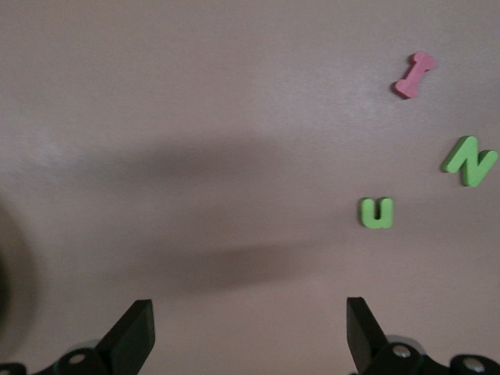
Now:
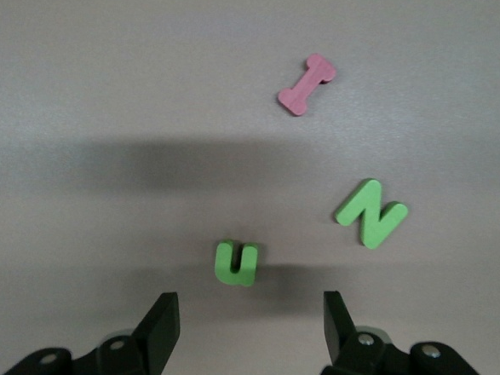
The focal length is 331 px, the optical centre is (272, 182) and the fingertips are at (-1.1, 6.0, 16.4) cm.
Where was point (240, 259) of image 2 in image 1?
[380, 208]
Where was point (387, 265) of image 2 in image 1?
[485, 197]
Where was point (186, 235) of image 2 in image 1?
[336, 198]
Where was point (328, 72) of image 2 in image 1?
[430, 63]
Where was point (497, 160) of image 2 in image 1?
out of view
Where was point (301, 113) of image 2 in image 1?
[413, 96]
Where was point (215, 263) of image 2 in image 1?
[362, 215]
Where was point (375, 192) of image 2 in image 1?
[472, 145]
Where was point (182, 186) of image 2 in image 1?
[328, 162]
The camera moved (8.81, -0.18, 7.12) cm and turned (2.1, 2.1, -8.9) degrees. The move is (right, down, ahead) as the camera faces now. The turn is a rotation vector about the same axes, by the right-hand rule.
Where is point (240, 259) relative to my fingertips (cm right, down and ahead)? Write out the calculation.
Match in image 1: (380, 208)
Lens distortion: small
With the camera's turn undone = (380, 208) rotated by (-2.1, -2.1, 8.9) degrees = (361, 235)
Shift in x = 361 - 240 = 121 px
Pixels from centre = 361 - 272 = 89 px
Depth = (focal length · move right - pixels from centre · move ahead) / shift = (331 · 8.81 - 89 · 7.12) / 121 = (2916.11 - 633.68) / 121 = 2282.43 / 121 = 18.9 cm
Right of the camera = (x - centre x) · depth / focal length = (240 - 272) · 18.9 / 331 = -1.8 cm
Down from the camera = (y - centre y) · depth / focal length = (259 - 182) · 18.9 / 331 = 4.4 cm
From the fingertips = (right, down, depth) - fingertips = (-1.8, 4.4, 18.9) - (-1.1, 6.0, 16.4) = (-0.7, -1.6, 2.5) cm
Between the fingers? no
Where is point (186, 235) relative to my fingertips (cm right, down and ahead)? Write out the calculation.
Match in image 1: (336, 198)
Lens distortion: small
With the camera's turn undone = (336, 198) rotated by (-2.1, -2.1, 8.9) degrees = (320, 219)
Shift in x = 320 - 186 = 134 px
Pixels from centre = 320 - 272 = 48 px
Depth = (focal length · move right - pixels from centre · move ahead) / shift = (331 · 8.81 - 48 · 7.12) / 134 = (2916.11 - 341.76) / 134 = 2574.35 / 134 = 19.2 cm
Right of the camera = (x - centre x) · depth / focal length = (186 - 272) · 19.2 / 331 = -5.0 cm
Down from the camera = (y - centre y) · depth / focal length = (235 - 182) · 19.2 / 331 = 3.1 cm
From the fingertips = (right, down, depth) - fingertips = (-5.0, 3.1, 19.2) - (-1.1, 6.0, 16.4) = (-3.9, -2.9, 2.8) cm
Between the fingers? no
